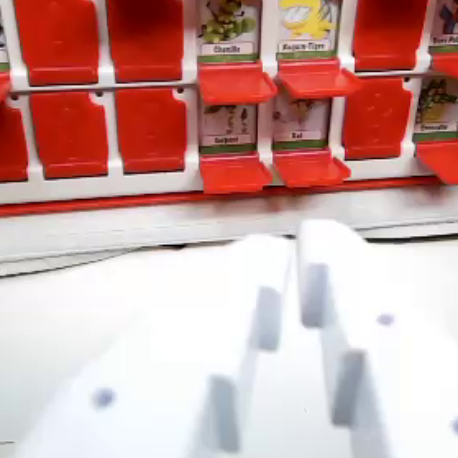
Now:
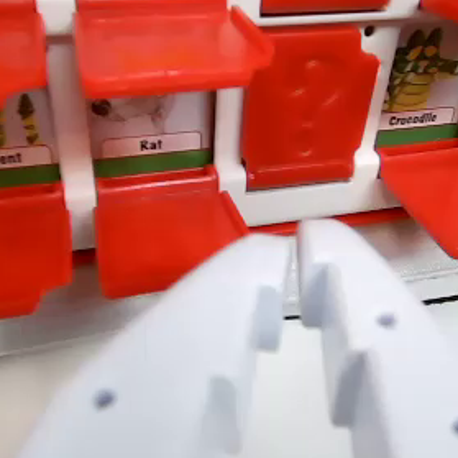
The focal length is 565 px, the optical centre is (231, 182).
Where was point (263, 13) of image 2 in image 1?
[356, 71]
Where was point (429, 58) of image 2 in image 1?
[440, 94]
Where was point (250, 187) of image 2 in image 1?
[346, 157]
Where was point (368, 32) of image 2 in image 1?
[406, 80]
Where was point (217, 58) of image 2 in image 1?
[339, 85]
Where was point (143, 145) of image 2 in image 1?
[293, 135]
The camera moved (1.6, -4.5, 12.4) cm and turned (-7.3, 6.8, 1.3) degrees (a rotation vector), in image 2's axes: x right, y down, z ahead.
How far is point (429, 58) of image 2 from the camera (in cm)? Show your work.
Same point in image 1: (440, 94)
Lens distortion: small
With the camera's turn undone = (440, 94) rotated by (7.3, -6.8, -1.3) degrees = (369, 19)
Parallax in x = 369 − 429 = -60 px
Pixels from centre = 369 − 231 = 138 px
Depth = (focal length × move right − pixels from centre × move ahead) / parallax = (565 × 1.6 − 138 × 12.4) / (-60) = (904 − 1711.2) / (-60) = -807.2 / (-60) = 13.5 cm
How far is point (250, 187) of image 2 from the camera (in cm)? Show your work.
Same point in image 1: (346, 157)
Lens distortion: small
With the camera's turn undone = (346, 157) rotated by (7.3, -6.8, -1.3) degrees = (277, 83)
Parallax in y = 83 − 187 = -104 px
Pixels from centre = 83 − 182 = -99 px
Depth = (focal length × move down − pixels from centre × move ahead) / parallax = (565 × (-4.5) − (-99) × 12.4) / (-104) = (-2542.5 − (-1227.6)) / (-104) = -1314.9 / (-104) = 12.6 cm
